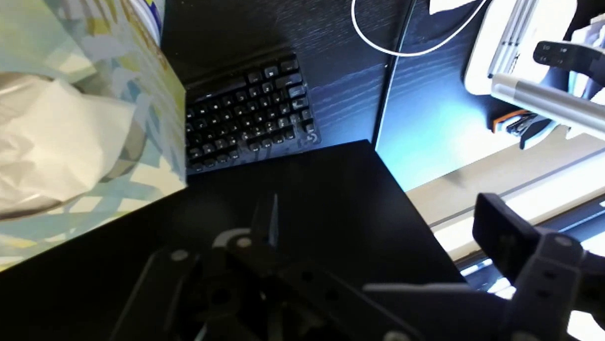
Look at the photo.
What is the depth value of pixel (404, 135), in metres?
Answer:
That's 0.674 metres.
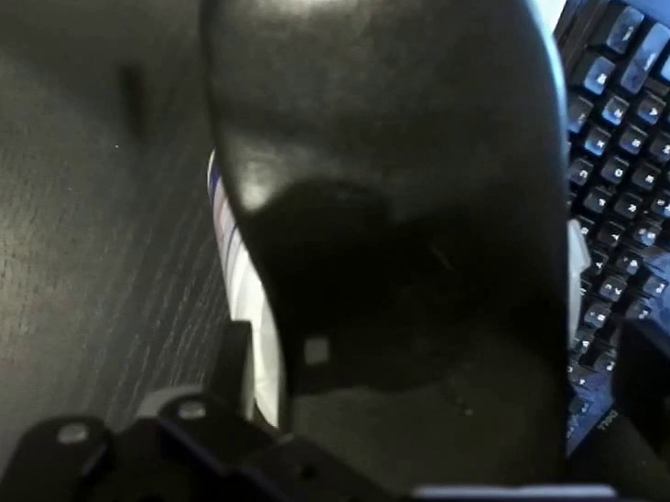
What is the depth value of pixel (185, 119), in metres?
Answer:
That's 0.369 metres.
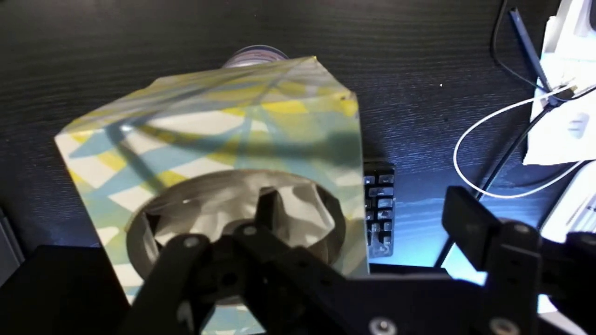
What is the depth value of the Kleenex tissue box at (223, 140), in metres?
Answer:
That's 0.127 metres.
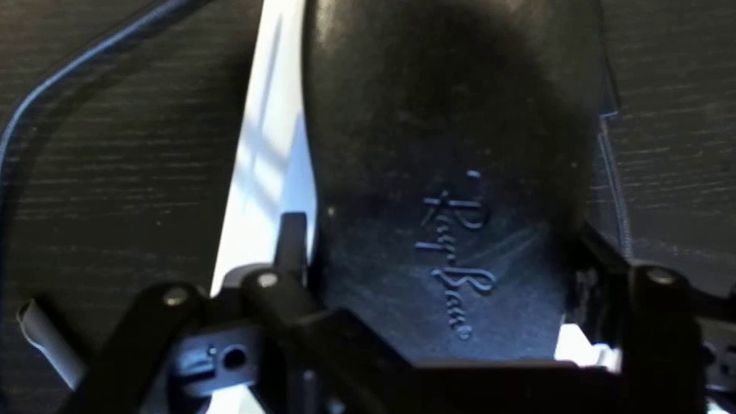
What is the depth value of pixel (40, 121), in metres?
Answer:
That's 0.178 metres.
